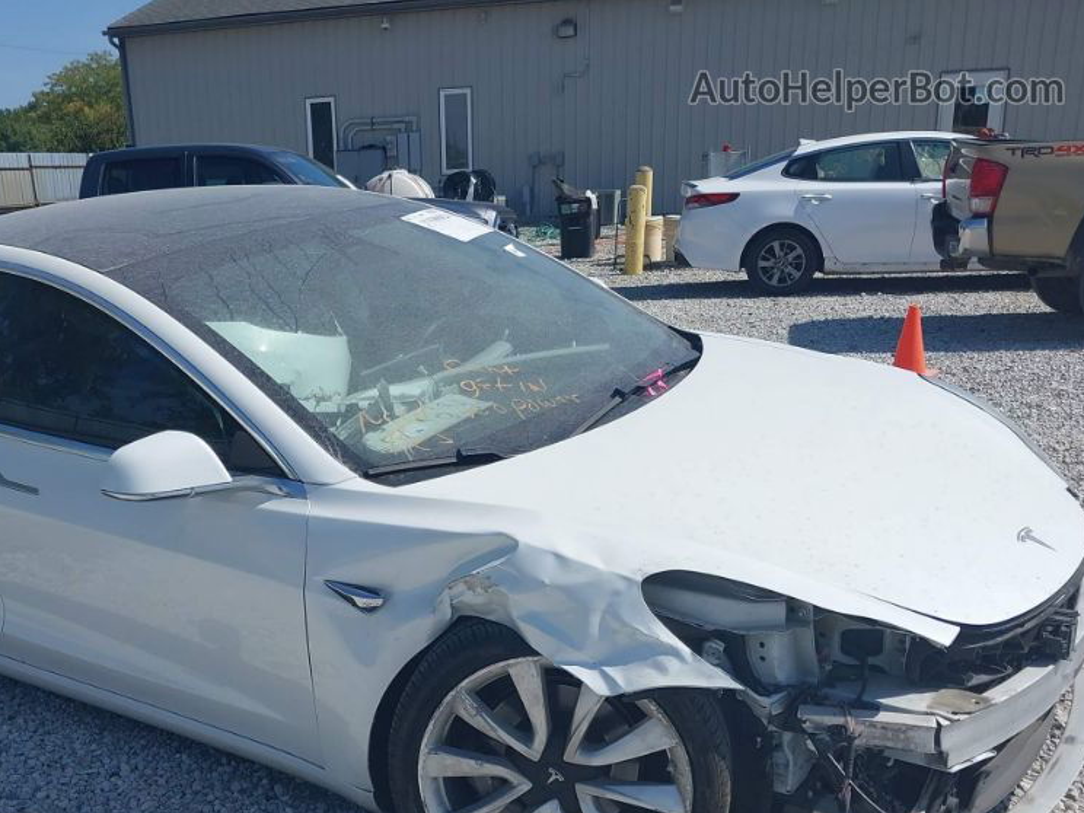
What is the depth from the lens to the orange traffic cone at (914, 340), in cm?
630.5
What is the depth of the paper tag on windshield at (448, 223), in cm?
419.5
